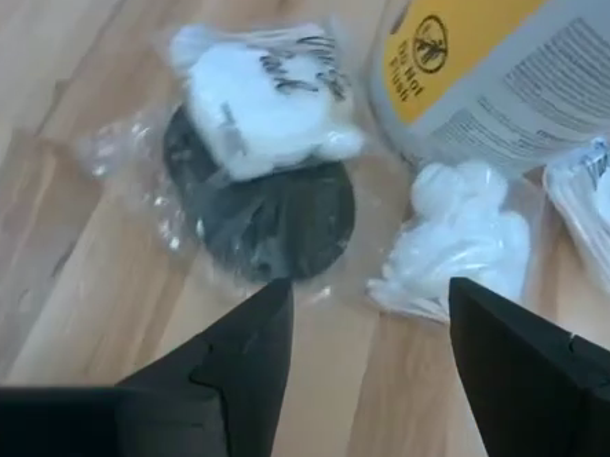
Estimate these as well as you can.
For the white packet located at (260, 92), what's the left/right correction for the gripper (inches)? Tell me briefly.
Best guess: 1.6in to the left.

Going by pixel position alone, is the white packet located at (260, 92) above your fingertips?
Yes.

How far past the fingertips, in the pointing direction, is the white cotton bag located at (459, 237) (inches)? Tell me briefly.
3.3in forward.

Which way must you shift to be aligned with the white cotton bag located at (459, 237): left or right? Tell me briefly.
Should be right.

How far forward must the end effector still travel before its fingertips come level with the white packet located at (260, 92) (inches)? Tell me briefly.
3.6in forward.

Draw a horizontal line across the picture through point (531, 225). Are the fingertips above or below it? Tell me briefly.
The fingertips appear below point (531, 225) in the picture.

